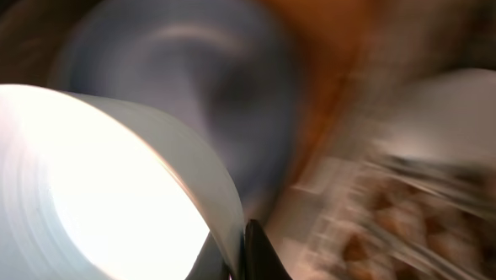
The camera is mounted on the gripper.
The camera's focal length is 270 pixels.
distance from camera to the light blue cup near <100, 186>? The depth is 0.130 metres.
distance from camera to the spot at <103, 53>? The depth is 0.241 metres.
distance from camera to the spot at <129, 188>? The depth is 0.130 metres.
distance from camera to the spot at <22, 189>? The depth is 0.121 metres.
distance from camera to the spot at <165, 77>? The depth is 0.265 metres.
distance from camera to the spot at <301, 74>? The depth is 0.267 metres.
